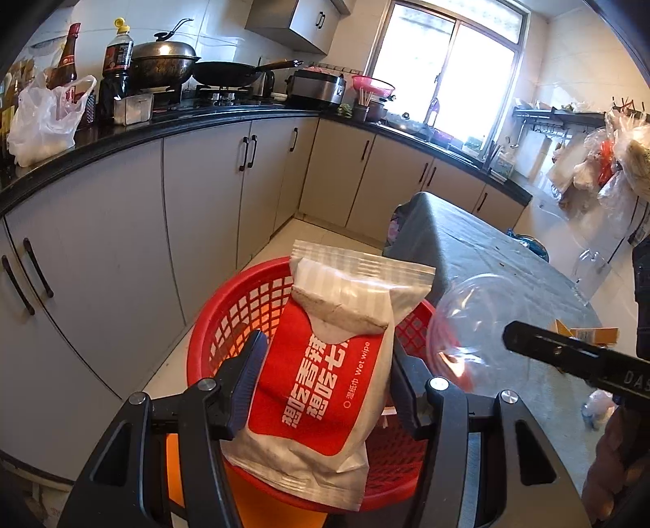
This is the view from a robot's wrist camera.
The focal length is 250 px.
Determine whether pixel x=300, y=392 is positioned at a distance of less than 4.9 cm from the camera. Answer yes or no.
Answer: no
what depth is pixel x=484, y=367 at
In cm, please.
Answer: about 17.7 cm
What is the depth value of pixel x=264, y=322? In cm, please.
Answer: about 23.4 cm
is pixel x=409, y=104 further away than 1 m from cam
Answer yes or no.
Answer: yes
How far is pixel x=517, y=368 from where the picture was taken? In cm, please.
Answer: about 18.4 cm
